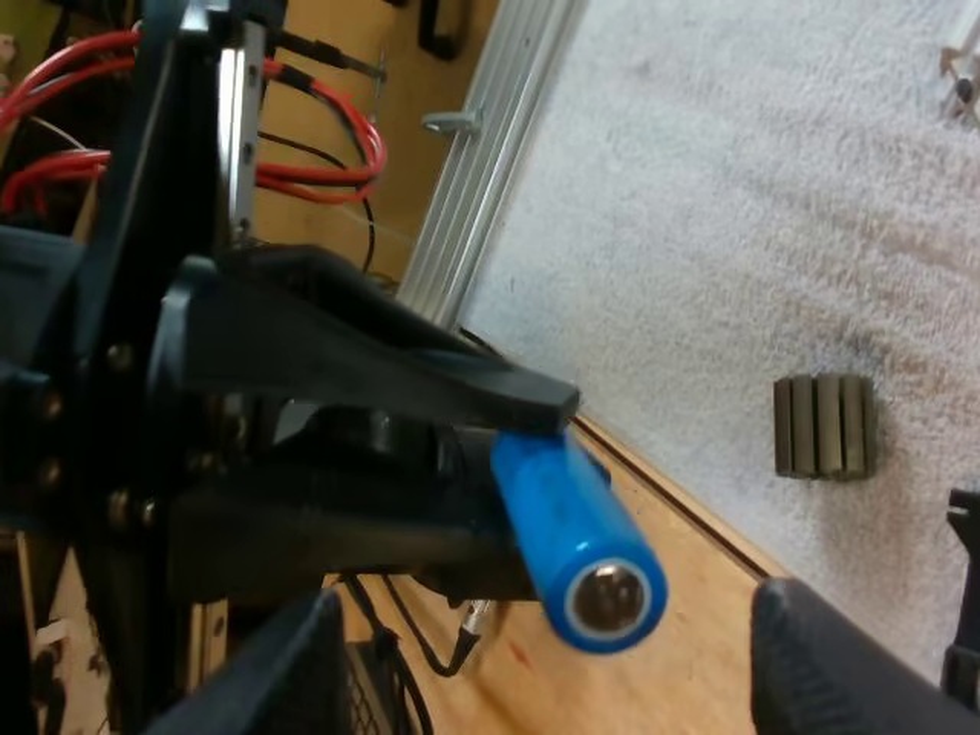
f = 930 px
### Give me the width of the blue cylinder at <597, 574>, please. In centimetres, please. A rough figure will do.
2 centimetres

